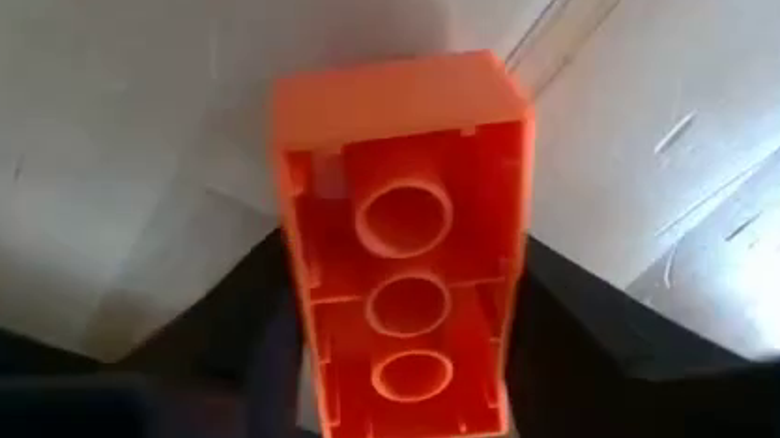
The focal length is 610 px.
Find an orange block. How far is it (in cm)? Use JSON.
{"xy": [403, 148], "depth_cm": 7.6}
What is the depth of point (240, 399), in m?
0.064
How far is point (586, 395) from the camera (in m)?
0.067
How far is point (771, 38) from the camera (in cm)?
8.9
